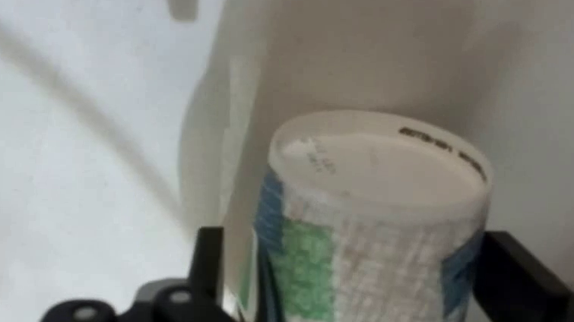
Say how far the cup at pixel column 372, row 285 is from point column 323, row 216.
2.1 cm

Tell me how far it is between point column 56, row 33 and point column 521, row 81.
14.0 cm

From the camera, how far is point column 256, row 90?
17.4 cm

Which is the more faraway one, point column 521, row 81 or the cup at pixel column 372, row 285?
point column 521, row 81

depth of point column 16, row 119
17.4 cm

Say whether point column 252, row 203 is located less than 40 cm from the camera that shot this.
yes

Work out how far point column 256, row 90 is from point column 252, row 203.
4.5 cm

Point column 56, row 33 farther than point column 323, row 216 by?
2.7 cm

